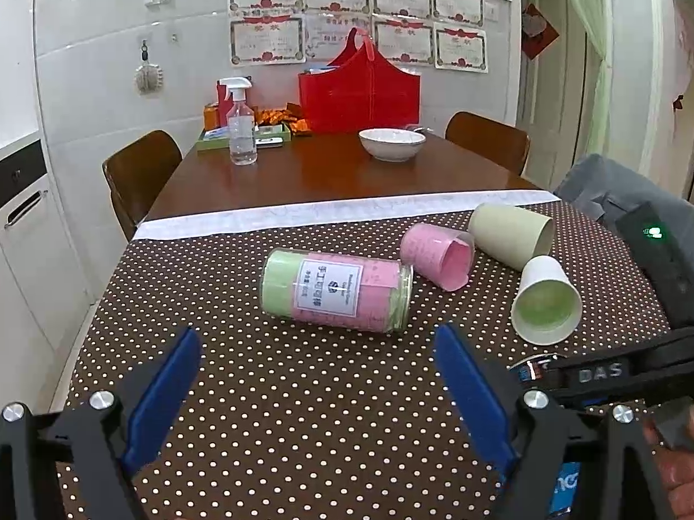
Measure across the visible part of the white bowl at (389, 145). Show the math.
True size ~ 14.7 cm
Opposite edges: (362, 145), (423, 145)
Apparent size = 423 - 362 = 61 px
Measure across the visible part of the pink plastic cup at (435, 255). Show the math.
True size ~ 6.0 cm
Opposite edges: (430, 280), (443, 227)
Apparent size = sqrt((443 - 430)**2 + (280 - 227)**2) = 55 px
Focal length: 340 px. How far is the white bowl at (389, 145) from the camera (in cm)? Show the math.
Distance = focal length * true size / apparent size = 340 * 14.7 / 61 = 81.9 cm
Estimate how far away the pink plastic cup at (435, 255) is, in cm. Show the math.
Distance = focal length * true size / apparent size = 340 * 6.0 / 55 = 37.1 cm
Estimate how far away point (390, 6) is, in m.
1.105
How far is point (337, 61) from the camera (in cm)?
117.4
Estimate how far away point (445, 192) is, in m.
0.630
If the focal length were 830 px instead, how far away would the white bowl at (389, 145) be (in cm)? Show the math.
Distance = focal length * true size / apparent size = 830 * 14.7 / 61 = 200.0 cm
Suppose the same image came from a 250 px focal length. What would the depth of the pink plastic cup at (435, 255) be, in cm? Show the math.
Distance = focal length * true size / apparent size = 250 * 6.0 / 55 = 27.3 cm
